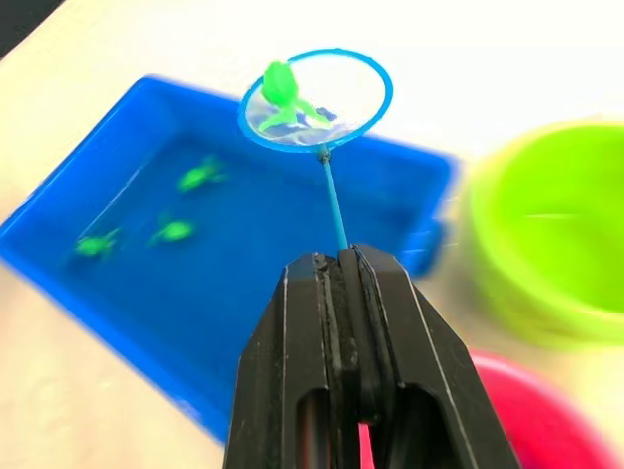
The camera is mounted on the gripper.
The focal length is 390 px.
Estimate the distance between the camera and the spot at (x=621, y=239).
0.22m

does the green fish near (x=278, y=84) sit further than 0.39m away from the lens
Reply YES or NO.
NO

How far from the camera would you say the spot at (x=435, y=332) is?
0.06m

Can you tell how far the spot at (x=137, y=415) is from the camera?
0.27m

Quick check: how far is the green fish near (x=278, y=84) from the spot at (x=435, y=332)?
0.16m

